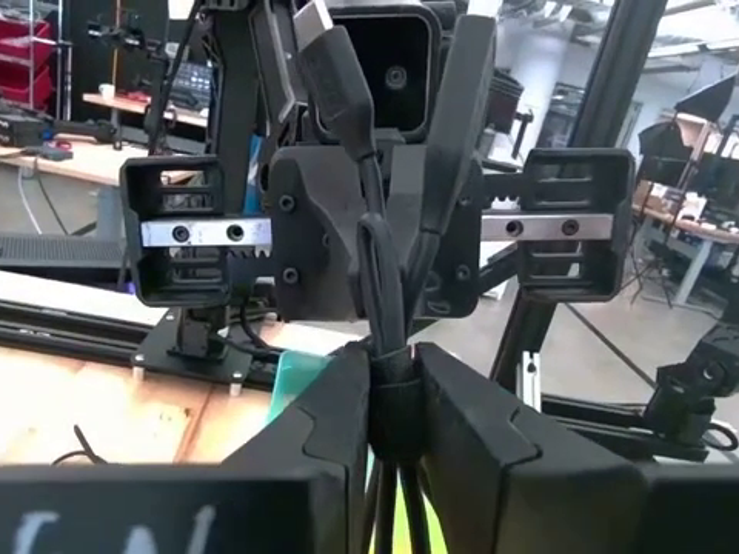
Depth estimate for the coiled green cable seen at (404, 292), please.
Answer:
No coiled green cable in view, so I can't say.
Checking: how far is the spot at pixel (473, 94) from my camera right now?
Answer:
Maybe 11.4 cm.
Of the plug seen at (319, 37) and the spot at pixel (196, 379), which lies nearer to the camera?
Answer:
The plug seen at (319, 37) is the nearer one.
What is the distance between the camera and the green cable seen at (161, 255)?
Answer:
No green cable in view, so I can't say.
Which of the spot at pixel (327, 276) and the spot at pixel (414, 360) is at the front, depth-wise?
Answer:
Going with the spot at pixel (414, 360).
